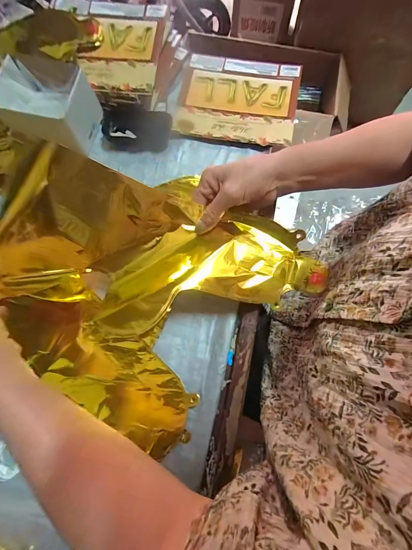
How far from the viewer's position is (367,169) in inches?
13.30

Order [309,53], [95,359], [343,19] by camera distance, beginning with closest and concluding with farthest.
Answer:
[95,359] → [343,19] → [309,53]

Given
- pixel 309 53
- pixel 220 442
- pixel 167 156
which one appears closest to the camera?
pixel 220 442

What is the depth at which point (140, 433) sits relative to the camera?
12.62 inches

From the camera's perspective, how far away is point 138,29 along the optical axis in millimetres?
420

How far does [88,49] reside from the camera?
16.43 inches

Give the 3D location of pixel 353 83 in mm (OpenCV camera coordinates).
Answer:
(621, -806, 1085)

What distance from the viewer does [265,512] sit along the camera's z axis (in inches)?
8.20

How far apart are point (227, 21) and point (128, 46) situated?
1.311 meters

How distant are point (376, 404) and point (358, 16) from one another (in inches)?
48.33

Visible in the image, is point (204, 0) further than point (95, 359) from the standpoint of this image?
Yes

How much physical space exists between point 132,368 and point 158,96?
432mm

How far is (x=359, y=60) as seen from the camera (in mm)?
1001

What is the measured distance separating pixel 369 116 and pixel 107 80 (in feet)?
4.335

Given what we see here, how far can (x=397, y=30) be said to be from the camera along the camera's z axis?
2.967 feet

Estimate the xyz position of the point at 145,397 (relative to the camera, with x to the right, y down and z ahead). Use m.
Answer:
(-0.080, 0.160, 0.336)

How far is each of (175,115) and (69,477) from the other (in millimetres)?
480

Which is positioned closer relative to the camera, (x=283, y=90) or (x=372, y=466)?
(x=372, y=466)

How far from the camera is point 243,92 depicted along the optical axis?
43.2 cm

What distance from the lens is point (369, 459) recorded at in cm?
16.3

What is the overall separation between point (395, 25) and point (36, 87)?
119.0cm

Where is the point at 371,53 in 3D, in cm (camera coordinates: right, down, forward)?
(62.7, -83.8, 97.4)

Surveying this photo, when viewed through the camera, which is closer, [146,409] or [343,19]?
[146,409]
